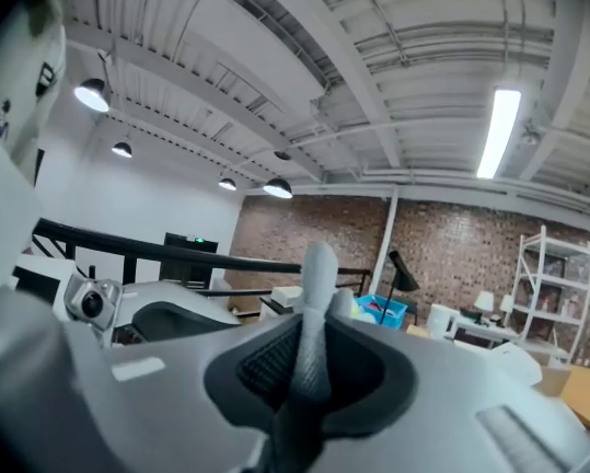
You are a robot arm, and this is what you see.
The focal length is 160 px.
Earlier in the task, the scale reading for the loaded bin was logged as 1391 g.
[request] Depth comparison between the spot near column 315, row 290 and the spot at pixel column 199, row 102: which is farther? Answer in a sentence.
[reply] Measured from the camera, the farther of the spot near column 315, row 290 and the spot at pixel column 199, row 102 is the spot at pixel column 199, row 102.
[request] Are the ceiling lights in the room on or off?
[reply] They are on
[request] From the camera, how far is the spot at pixel column 186, row 229? Answer in a sentence.
[reply] The range from the camera to the spot at pixel column 186, row 229 is 5.17 metres.
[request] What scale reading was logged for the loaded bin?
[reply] 1391 g
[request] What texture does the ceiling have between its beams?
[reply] It has a ribbed, corrugated texture with parallel ridges.
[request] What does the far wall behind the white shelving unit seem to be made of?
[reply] It seems to be made of brick.
